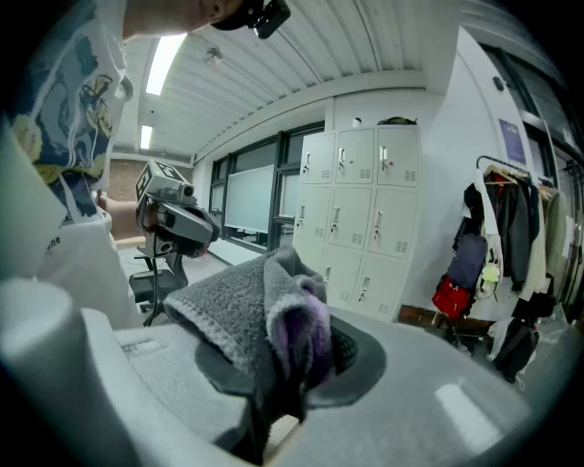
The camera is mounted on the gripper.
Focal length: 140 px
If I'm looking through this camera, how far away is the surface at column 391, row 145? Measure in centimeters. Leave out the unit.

70.9

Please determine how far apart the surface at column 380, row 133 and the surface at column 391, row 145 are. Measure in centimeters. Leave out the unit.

12.2

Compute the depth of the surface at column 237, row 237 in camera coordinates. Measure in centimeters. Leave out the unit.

333.8

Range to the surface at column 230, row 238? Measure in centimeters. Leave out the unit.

337.0

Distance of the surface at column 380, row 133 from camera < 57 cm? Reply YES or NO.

NO.

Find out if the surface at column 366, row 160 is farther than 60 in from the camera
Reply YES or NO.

NO.

